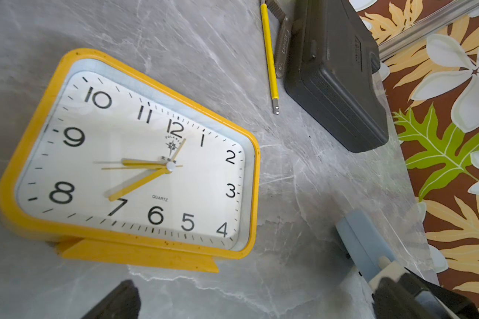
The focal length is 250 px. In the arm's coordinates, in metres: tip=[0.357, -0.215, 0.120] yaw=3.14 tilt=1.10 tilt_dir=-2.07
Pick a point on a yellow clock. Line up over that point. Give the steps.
Yellow clock: pixel (130, 180)
Spot straight below the gripper: (146, 288)
Gap right in the image ≈ -0.032 m
Gap up in the image ≈ 0.056 m
Image right, in the arm's axes = (cos(yaw), sin(yaw)) = (cos(3.14), sin(3.14)) = (-1.000, 0.002)
Image up, in the arm's axes = (-sin(yaw), cos(yaw)) = (-0.002, -1.000)
Move = gap right × image right + gap up × image up = -0.032 × (-1.000, 0.002) + 0.056 × (-0.002, -1.000) = (0.032, -0.056) m
Goal = tip + move = (0.357, -0.215) + (0.032, -0.056) = (0.389, -0.271) m
Distance to move = √(0.032² + (-0.056)²) = 0.064 m
Already lined up (within 0.02 m)? 0.064 ≥ 0.02, so no
